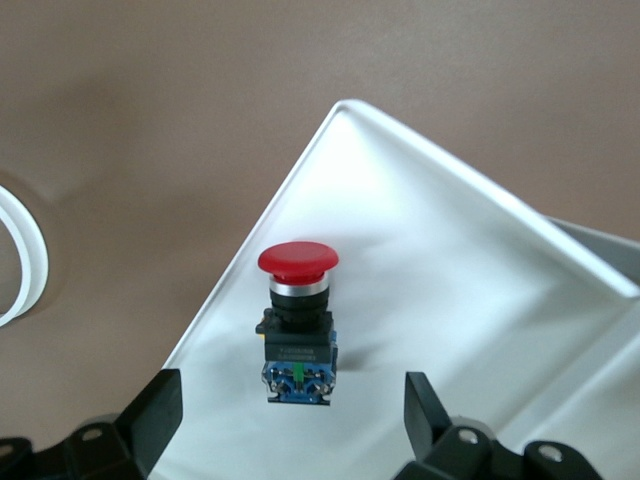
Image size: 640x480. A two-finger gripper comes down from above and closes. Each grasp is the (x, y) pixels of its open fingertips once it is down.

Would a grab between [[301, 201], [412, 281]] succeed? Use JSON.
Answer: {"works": false, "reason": "slips"}

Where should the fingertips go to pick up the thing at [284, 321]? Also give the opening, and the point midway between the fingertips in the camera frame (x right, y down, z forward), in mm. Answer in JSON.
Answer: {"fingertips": [[249, 307], [353, 301]], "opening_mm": 59, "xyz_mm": [-12, 35, 212]}

